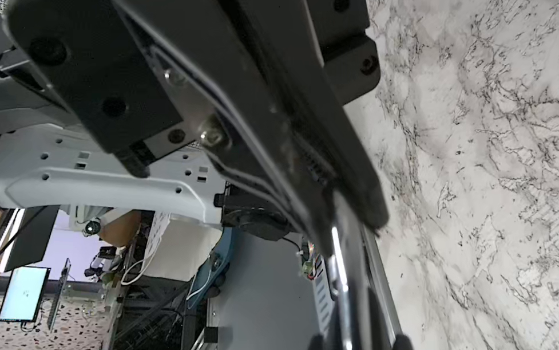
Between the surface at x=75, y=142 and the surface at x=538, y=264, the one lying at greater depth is the surface at x=75, y=142.
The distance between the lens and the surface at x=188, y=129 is 146 mm.
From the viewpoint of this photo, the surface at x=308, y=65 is 82 mm away.
